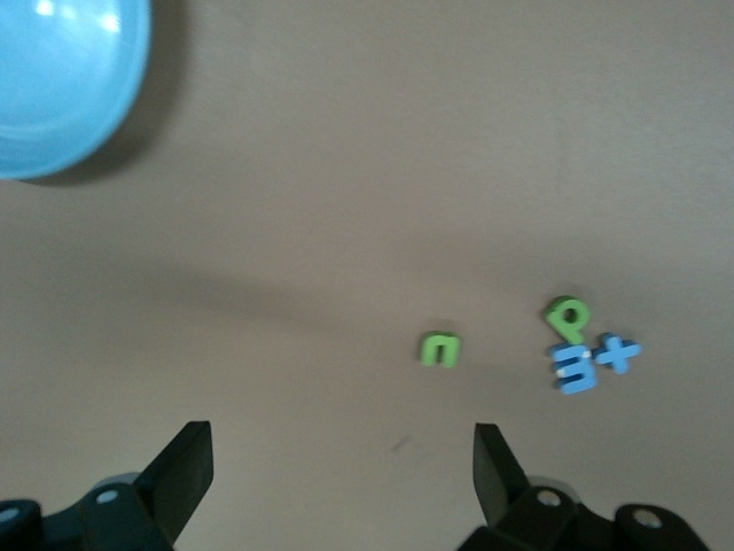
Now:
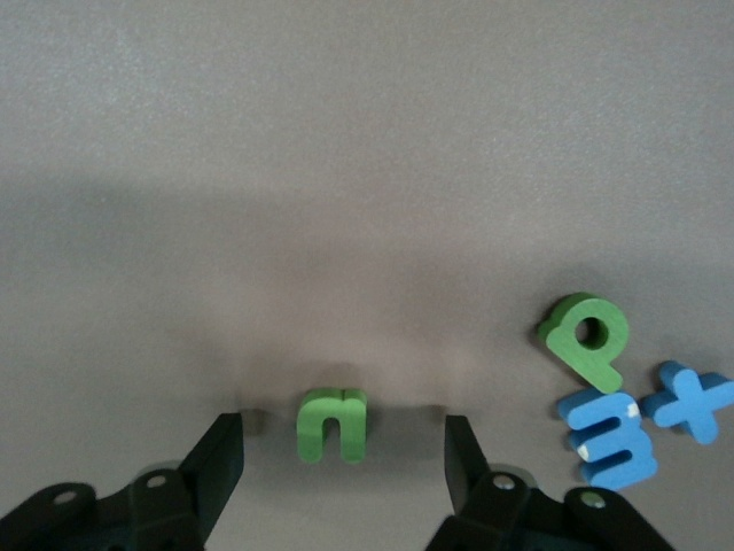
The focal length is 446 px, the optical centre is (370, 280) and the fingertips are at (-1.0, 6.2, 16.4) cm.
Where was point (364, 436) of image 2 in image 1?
[457, 356]
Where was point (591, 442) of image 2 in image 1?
[564, 368]
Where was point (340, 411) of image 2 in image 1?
[445, 341]
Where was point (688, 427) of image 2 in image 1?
[613, 365]
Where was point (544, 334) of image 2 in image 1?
[546, 314]
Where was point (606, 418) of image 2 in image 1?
[572, 357]
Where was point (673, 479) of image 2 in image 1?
[604, 389]
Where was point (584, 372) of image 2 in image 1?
[564, 334]
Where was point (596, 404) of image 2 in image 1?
[569, 350]
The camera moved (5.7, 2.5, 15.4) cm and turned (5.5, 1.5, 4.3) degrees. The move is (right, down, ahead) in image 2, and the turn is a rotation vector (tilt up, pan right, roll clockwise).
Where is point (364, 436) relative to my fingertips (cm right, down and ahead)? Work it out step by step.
Same point in image 1: (457, 356)
Lens distortion: small
Without the rotation = (457, 356) rotated by (-5.5, -1.5, -4.3) degrees = (454, 394)
Disparity in x = 454 - 364 = 90 px
Pixels from centre = 454 - 370 = 84 px
Depth = (focal length * move right - pixels from centre * move ahead) / disparity = (446 * 5.7 - 84 * 15.4) / 90 = (2542.2 - 1293.6) / 90 = 1248.6 / 90 = 13.9 cm
Right of the camera = (x - centre x) * depth / focal length = (364 - 370) * 13.9 / 446 = -0.2 cm
Down from the camera = (y - centre y) * depth / focal length = (436 - 280) * 13.9 / 446 = 4.9 cm
Offset = (right, down, depth) - fingertips = (-0.2, 4.9, 13.9) - (-1.0, 6.2, 16.4) = (0.8, -1.3, -2.5) cm
Between the fingers? maybe
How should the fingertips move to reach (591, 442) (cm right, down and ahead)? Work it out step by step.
Same point in image 1: (564, 368)
Lens distortion: small
Without the rotation = (564, 368) rotated by (-5.5, -1.5, -4.3) degrees = (562, 397)
Disparity in y = 397 - 442 = -45 px
Pixels from centre = 397 - 280 = 117 px
Depth = (focal length * move down - pixels from centre * move ahead) / disparity = (446 * 2.5 - 117 * 15.4) / (-45) = (1115 - 1801.8) / (-45) = -686.8 / (-45) = 15.3 cm
Right of the camera = (x - centre x) * depth / focal length = (591 - 370) * 15.3 / 446 = 7.6 cm
Down from the camera = (y - centre y) * depth / focal length = (442 - 280) * 15.3 / 446 = 5.6 cm
Offset = (right, down, depth) - fingertips = (7.6, 5.6, 15.3) - (-1.0, 6.2, 16.4) = (8.6, -0.6, -1.1) cm
Between the fingers? no
